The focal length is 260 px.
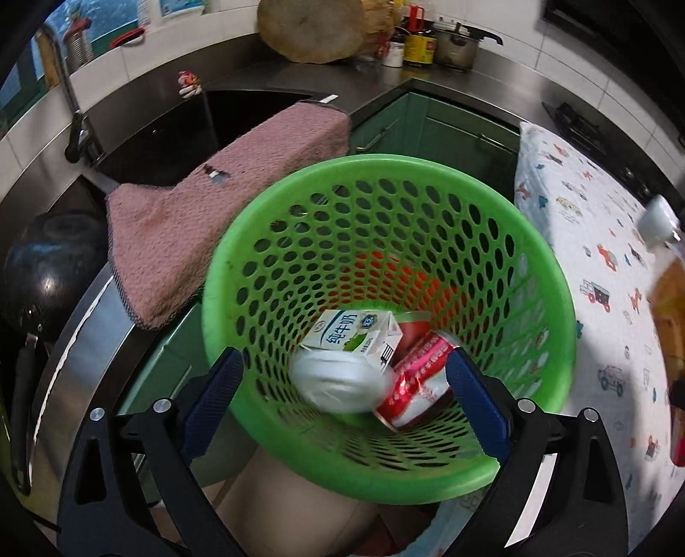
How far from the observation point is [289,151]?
0.907 feet

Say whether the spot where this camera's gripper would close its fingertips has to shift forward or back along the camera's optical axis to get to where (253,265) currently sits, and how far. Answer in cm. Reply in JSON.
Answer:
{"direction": "forward", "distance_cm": 6.6}

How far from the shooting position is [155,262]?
0.613 feet

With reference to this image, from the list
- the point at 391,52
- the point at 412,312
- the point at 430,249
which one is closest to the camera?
the point at 430,249

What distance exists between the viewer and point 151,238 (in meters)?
0.201

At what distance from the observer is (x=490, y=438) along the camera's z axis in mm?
64

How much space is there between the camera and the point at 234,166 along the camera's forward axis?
258mm

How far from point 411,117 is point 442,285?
553 mm

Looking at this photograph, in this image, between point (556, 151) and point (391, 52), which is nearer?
point (556, 151)

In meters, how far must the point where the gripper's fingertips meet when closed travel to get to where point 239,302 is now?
0.088

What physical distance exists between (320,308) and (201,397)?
0.918 feet

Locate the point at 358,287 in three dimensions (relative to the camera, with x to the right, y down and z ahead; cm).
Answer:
(1.9, 1.5, 36.6)

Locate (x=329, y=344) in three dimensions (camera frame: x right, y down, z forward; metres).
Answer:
(-0.016, 0.075, 0.285)

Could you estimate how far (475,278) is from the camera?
0.865 ft

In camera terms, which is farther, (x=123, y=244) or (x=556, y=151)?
(x=556, y=151)

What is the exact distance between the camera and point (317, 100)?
1.225 ft

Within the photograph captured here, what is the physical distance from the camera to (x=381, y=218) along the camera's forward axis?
0.278 m

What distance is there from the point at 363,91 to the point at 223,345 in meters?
0.499

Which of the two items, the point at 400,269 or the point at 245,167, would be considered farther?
the point at 400,269

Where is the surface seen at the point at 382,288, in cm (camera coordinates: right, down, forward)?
(5.3, 1.7, 36.7)

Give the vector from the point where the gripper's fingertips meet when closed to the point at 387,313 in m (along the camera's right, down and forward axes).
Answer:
(0.048, 0.007, 0.164)

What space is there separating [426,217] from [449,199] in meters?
0.034

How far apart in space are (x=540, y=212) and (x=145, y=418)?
39.1 centimetres

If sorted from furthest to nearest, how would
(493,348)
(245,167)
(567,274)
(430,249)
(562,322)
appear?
(430,249), (245,167), (493,348), (567,274), (562,322)

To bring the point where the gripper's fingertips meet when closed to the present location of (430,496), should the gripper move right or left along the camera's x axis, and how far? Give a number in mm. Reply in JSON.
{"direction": "right", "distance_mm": 42}

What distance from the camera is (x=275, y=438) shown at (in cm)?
10.6

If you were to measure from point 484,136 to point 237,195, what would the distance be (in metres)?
0.639
